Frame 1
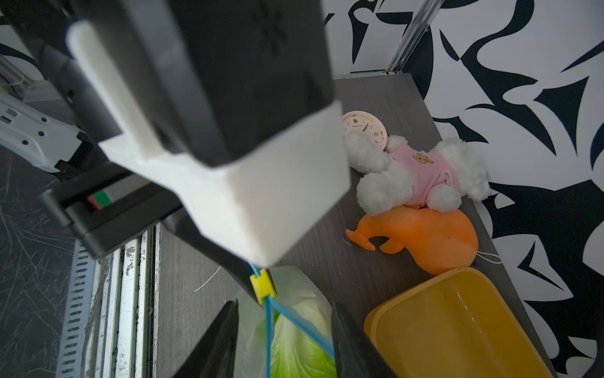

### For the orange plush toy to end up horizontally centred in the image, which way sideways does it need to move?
Left.

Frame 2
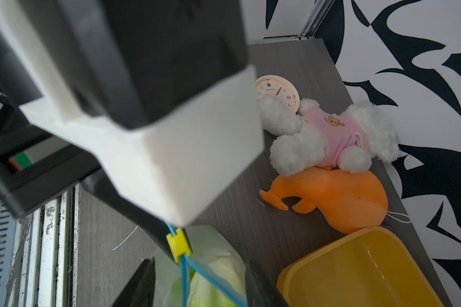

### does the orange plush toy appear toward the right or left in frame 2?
Right.

